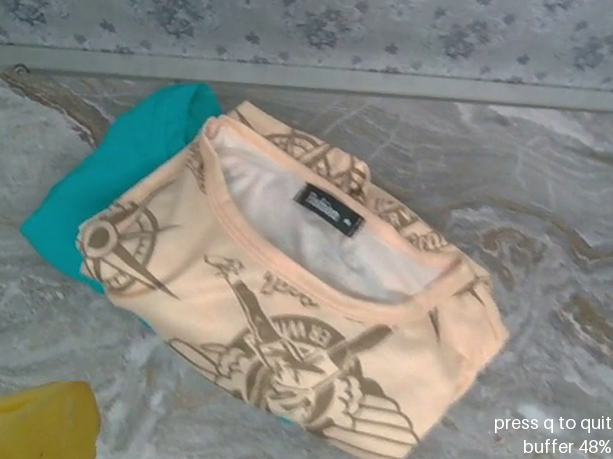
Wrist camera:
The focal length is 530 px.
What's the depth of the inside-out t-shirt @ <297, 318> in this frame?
about 29.9 centimetres
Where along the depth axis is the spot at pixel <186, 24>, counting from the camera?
about 42.0 centimetres
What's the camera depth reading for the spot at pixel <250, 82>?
about 43.1 centimetres
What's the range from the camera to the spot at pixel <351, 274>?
about 31.5 centimetres
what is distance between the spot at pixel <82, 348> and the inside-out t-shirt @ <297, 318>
about 15.6 centimetres
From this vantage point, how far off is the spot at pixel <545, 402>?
about 35.3 centimetres
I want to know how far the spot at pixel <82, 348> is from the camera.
about 35.7 centimetres
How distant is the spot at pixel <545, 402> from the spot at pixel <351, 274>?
about 17.1 centimetres
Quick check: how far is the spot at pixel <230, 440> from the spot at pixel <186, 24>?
about 31.2 centimetres
